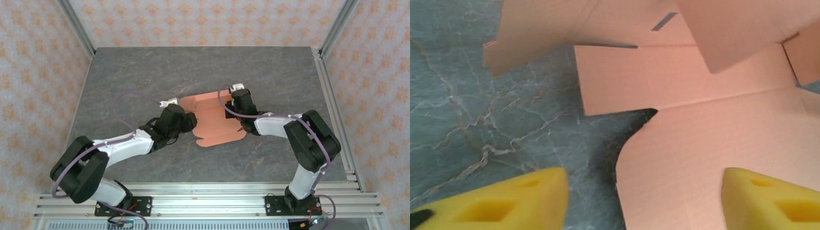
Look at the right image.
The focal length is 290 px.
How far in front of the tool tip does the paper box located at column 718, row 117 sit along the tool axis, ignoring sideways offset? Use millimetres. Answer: 91 millimetres
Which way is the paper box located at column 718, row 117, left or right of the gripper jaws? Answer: right
